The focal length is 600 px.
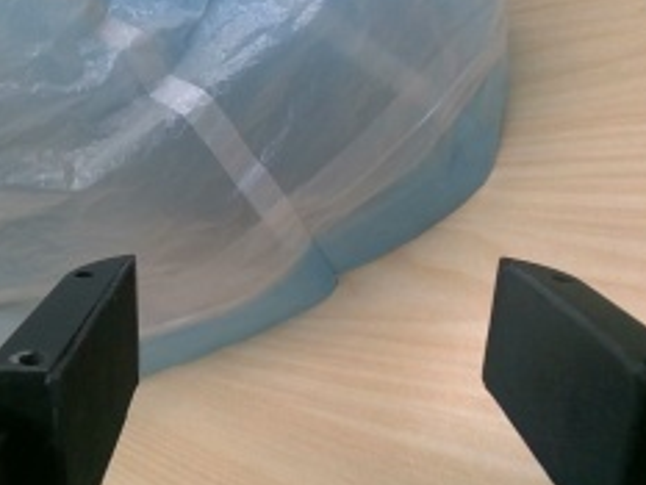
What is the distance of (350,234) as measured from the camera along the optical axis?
0.699 ft

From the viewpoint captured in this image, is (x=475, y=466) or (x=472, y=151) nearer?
(x=475, y=466)

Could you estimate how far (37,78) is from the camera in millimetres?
153

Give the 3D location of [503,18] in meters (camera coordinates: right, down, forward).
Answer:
(0.063, -0.079, 0.222)

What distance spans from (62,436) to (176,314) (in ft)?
0.472

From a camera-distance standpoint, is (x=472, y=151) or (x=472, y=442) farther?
(x=472, y=151)

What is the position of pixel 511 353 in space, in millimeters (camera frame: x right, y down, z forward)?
(29, 18, 99)

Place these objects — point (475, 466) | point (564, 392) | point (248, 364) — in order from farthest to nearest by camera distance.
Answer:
point (248, 364)
point (475, 466)
point (564, 392)

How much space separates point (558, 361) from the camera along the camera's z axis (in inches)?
3.40

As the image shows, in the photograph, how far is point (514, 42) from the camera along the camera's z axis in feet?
0.911

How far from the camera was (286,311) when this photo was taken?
217 millimetres

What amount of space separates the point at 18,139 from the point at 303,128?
3.28 inches

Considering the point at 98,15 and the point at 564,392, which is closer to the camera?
the point at 564,392

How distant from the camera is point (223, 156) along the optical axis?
0.175m

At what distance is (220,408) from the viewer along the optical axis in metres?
0.204

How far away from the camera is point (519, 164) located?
22.5cm

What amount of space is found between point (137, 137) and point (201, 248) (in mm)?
44

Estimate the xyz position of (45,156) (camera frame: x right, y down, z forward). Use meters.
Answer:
(-0.077, -0.024, 0.161)

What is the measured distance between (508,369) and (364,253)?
123 millimetres

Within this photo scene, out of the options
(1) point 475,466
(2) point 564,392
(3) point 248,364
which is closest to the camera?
(2) point 564,392

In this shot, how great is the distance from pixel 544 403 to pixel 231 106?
11.9cm

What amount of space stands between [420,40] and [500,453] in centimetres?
12.7

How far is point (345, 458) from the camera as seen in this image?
0.173m
